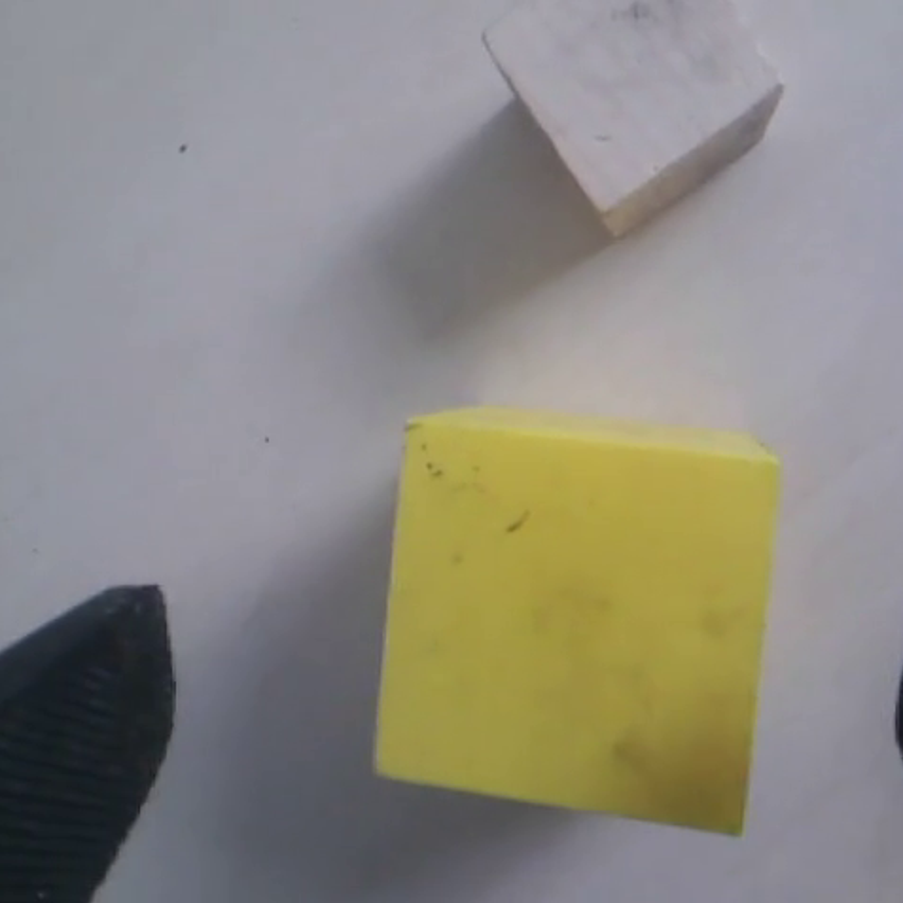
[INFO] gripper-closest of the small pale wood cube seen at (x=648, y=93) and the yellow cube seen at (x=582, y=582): The yellow cube.
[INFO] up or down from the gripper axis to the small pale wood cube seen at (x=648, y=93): Up.
